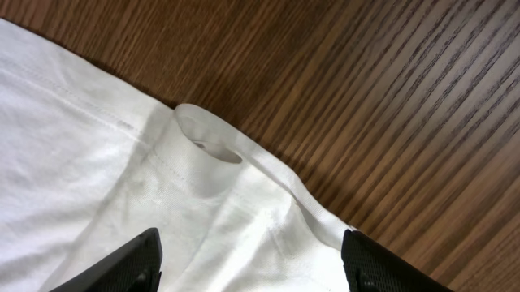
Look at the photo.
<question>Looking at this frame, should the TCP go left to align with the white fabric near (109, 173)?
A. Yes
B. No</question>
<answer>A.</answer>
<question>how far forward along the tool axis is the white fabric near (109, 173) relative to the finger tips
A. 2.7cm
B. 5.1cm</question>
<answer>B.</answer>
